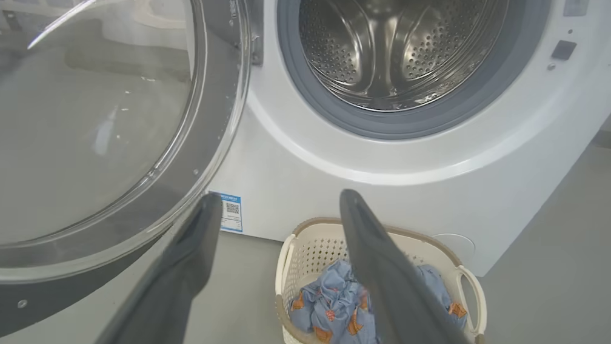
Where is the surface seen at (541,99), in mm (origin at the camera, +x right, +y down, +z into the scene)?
(316, -97, 403)

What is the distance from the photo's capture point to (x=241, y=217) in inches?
23.97

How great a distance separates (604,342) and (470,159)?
0.457 meters

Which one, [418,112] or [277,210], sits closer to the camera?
[418,112]

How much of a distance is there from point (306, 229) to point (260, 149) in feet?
0.532

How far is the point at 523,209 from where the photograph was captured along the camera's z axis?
1.664 feet

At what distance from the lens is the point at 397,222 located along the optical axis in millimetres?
561

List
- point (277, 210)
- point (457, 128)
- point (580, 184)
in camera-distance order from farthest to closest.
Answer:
point (580, 184) > point (277, 210) > point (457, 128)

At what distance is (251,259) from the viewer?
0.626 meters

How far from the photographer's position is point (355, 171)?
0.517 metres

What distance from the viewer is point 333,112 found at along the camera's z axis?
45.8 cm

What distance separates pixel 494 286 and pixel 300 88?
0.569m

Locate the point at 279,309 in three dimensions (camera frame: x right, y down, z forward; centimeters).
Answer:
(-3.6, 18.2, 41.2)

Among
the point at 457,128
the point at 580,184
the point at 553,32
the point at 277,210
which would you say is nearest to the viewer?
the point at 553,32

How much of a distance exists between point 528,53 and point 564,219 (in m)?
0.672

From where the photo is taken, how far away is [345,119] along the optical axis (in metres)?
0.464

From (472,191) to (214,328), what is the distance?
18.91 inches

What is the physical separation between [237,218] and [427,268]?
35.6 centimetres

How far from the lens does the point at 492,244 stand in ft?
1.861

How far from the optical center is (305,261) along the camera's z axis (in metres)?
0.576

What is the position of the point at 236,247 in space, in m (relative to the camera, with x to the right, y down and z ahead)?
(-0.148, 0.160, 0.645)

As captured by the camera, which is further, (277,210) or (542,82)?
(277,210)

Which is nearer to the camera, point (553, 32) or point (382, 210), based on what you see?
point (553, 32)
